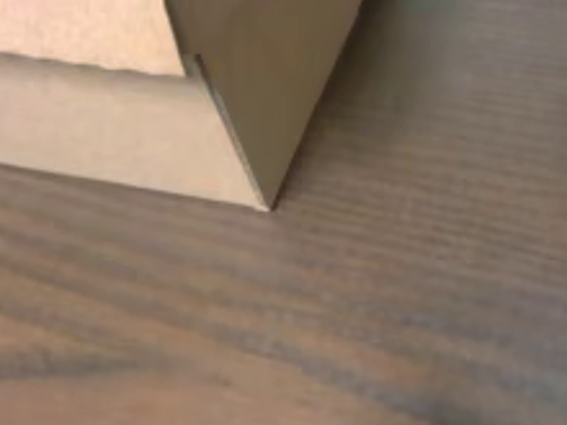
Quick one: pixel (516, 83) or pixel (246, 24), which is farther out from the camera?
pixel (516, 83)
Which of pixel (14, 222) and pixel (192, 29) is at the front, depth-wise?
pixel (192, 29)
Distance of pixel (279, 289) from camera < 20 inches?
yep
Give me the depth of pixel (271, 261). I need it in inches. Just the number.
9.4
What distance separates pixel (212, 225) from the camera? I need it in inches. Just the number.
9.9
Estimate the distance that separates pixel (212, 225) and pixel (192, 29). I need it in inches. Just the number.
2.9
